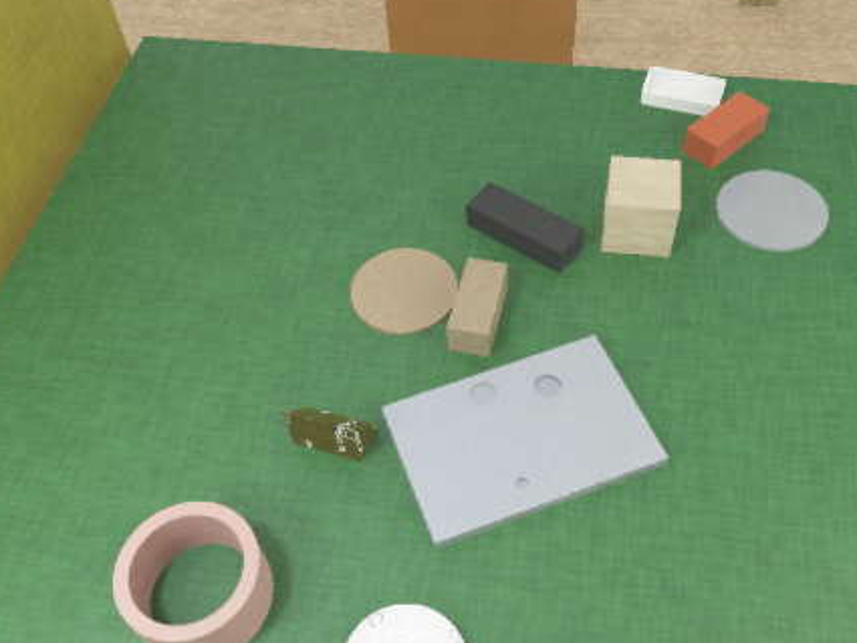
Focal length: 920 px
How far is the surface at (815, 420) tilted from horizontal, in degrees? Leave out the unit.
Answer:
0
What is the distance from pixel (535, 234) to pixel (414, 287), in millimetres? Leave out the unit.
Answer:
113
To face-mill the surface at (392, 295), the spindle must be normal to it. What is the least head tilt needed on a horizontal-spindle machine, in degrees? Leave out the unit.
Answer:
90
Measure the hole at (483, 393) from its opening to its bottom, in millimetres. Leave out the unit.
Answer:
3
